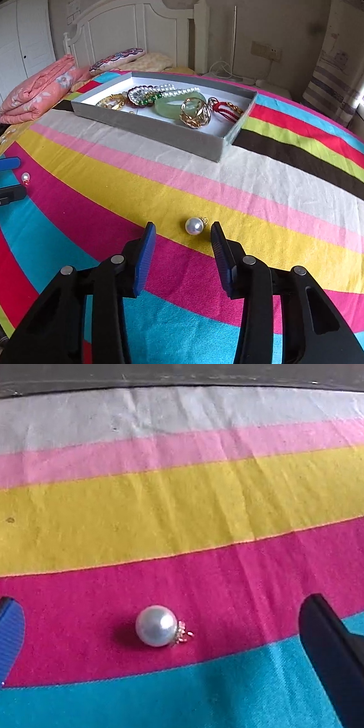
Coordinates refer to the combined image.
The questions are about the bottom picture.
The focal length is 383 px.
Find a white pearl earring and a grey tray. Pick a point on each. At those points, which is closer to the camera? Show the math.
White pearl earring: at (155, 627), depth ≈ 11.7 cm
Grey tray: at (201, 371), depth ≈ 21.2 cm
Comparison: 11.7 < 21.2
Closer to the camera: white pearl earring
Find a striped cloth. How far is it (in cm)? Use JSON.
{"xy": [102, 488], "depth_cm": 16.6}
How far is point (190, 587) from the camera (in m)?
0.14
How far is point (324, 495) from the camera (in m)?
0.17
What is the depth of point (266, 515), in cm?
16.2
